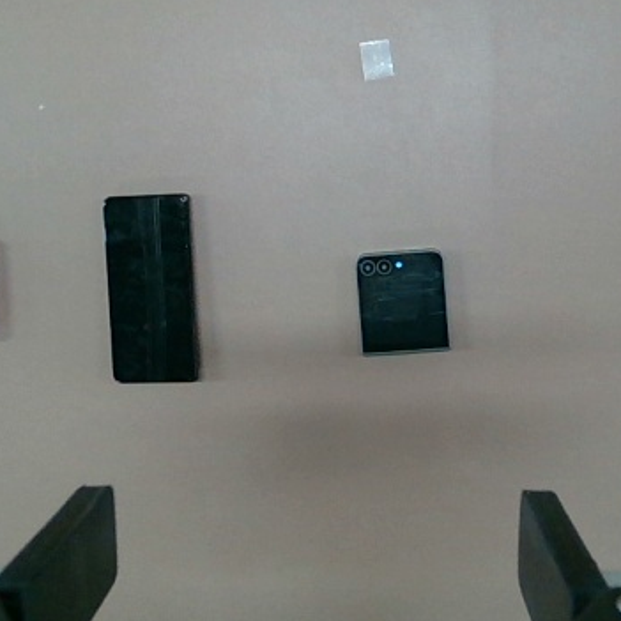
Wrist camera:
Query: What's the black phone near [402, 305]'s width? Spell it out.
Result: Three inches
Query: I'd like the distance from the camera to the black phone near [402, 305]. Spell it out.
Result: Twenty-two inches
